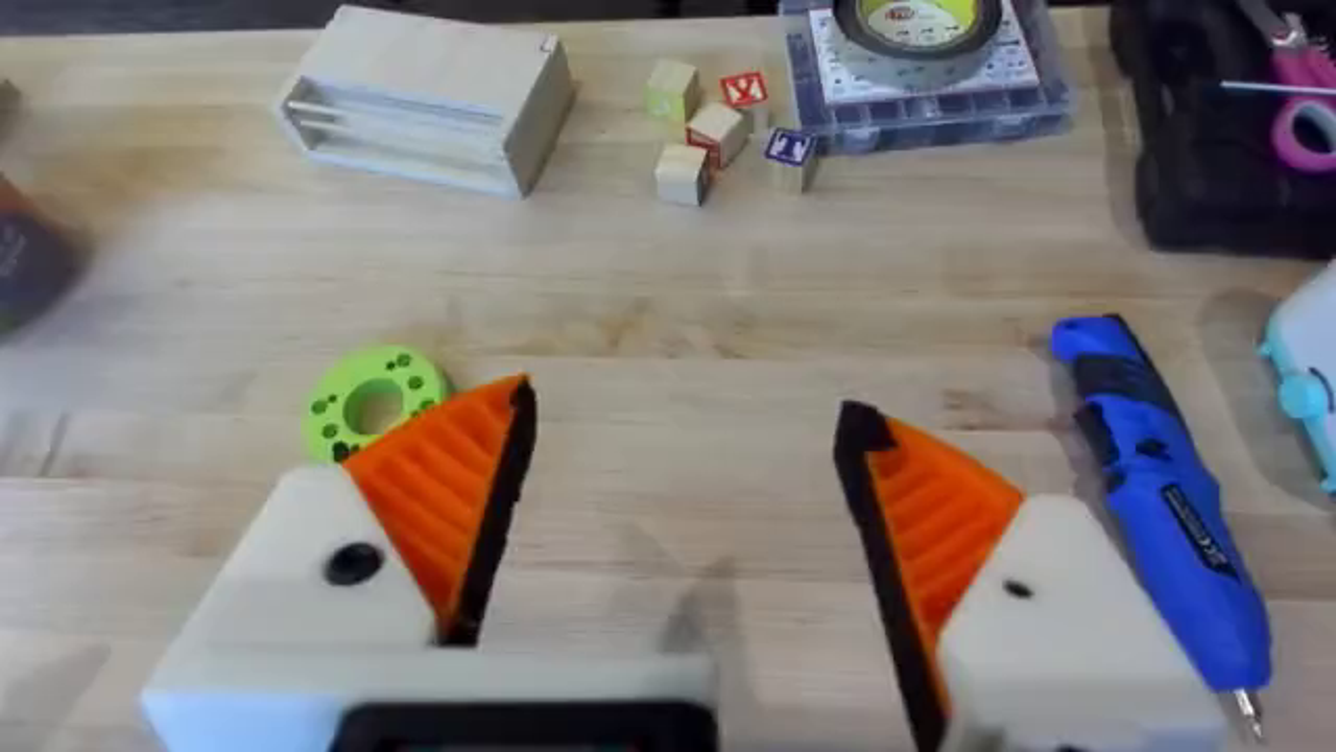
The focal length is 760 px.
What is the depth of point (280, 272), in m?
0.543
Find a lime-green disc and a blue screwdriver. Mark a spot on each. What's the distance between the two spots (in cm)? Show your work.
Lime-green disc: pixel (376, 397), depth ~ 48.7 cm
Blue screwdriver: pixel (1159, 491), depth ~ 38.9 cm
Gap across the image ~ 43.9 cm
Depth gap = 48.7 - 38.9 = 9.8 cm
Straight-line distance = sqrt(gap across the image**2 + depth gap**2) = sqrt(43.9**2 + 9.8**2) = 45.0 cm
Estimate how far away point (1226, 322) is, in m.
0.470
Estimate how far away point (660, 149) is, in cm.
56.8
